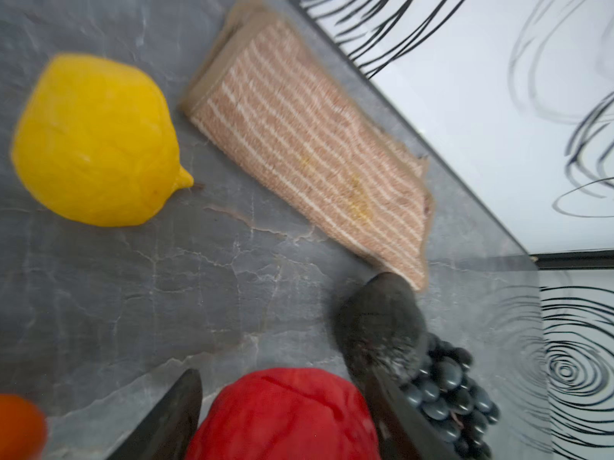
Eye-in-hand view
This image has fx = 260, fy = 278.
Question: What distance separates the spot at pixel (250, 149) from the camera?
(A) 9.4 cm
(B) 24.6 cm
(C) 15.2 cm
(D) 39.7 cm
Answer: C

Question: The spot at pixel (117, 378) and the spot at pixel (115, 145): which of them is farther from the lens?
(A) the spot at pixel (115, 145)
(B) the spot at pixel (117, 378)
Answer: B

Question: From the camera, how far is the spot at pixel (464, 160)?
(A) 21.4 cm
(B) 77.2 cm
(C) 40.7 cm
(D) 11.3 cm
Answer: C

